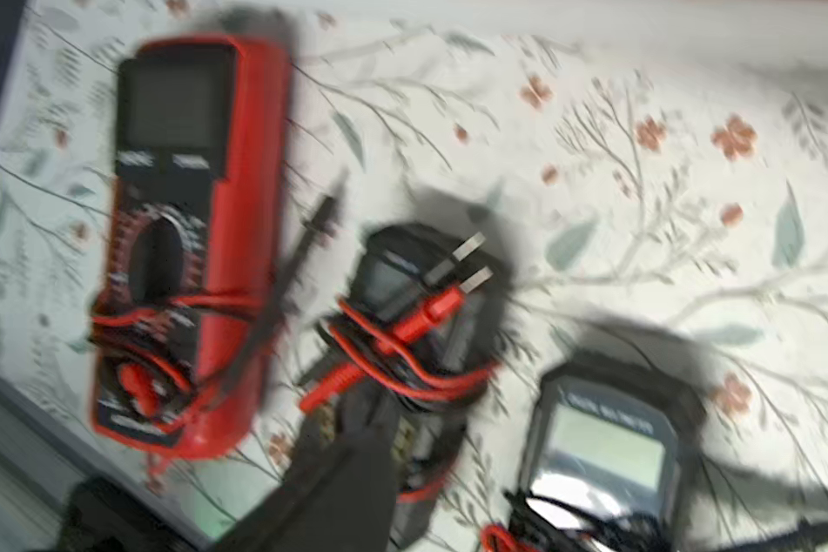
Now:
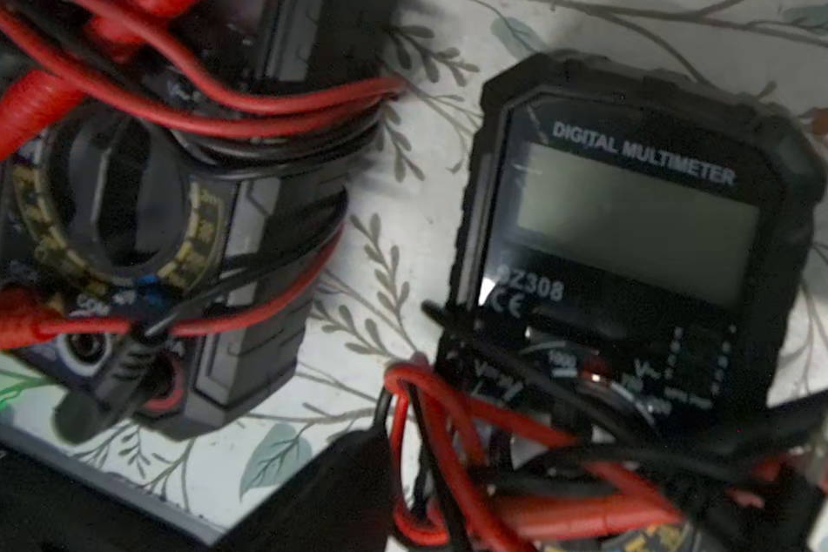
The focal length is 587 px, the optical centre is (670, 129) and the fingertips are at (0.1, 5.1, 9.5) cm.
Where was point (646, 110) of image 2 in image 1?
[612, 392]
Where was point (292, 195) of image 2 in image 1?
[445, 425]
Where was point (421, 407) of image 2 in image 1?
[498, 548]
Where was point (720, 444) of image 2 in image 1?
out of view
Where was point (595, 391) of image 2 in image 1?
[586, 545]
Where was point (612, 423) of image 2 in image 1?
out of view
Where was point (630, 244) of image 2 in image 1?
[603, 462]
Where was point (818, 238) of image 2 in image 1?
[717, 461]
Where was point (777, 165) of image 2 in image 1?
[673, 423]
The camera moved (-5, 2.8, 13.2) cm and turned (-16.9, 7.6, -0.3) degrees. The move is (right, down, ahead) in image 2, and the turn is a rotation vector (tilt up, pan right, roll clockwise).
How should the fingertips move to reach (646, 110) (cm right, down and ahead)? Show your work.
Match in image 1: (612, 392)
Lens distortion: small
Without the rotation = (612, 392) rotated by (16.9, -7.6, 0.3) degrees = (539, 206)
Parallax in x = 539 - 646 = -107 px
Pixels from centre = 539 - 670 = -131 px
Depth = (focal length * move right - pixels from centre * move ahead) / parallax = (587 * (-5) - (-131) * 13.2) / (-107) = (-2935 - (-1729.2)) / (-107) = -1205.8 / (-107) = 11.3 cm
Right of the camera = (x - centre x) * depth / focal length = (646 - 670) * 11.3 / 587 = -0.5 cm
Down from the camera = (y - centre y) * depth / focal length = (110 - 129) * 11.3 / 587 = -0.4 cm
Offset = (right, down, depth) - fingertips = (-0.5, -0.4, 11.3) - (0.1, 5.1, 9.5) = (-0.6, -5.5, 1.8) cm
Between the fingers? no
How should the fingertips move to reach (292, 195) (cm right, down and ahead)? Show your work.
Match in image 1: (445, 425)
Lens distortion: small, but non-square pixels can throw off triangulation
Depth by eye ≈ 12.2 cm
Right of the camera = (x - centre x) * depth / focal length = (292 - 670) * 12.2 / 587 = -7.9 cm
Down from the camera = (y - centre y) * depth / focal length = (195 - 129) * 12.2 / 587 = 1.4 cm
Offset = (right, down, depth) - fingertips = (-7.9, 1.4, 12.2) - (0.1, 5.1, 9.5) = (-8.0, -3.7, 2.7) cm
Between the fingers? no
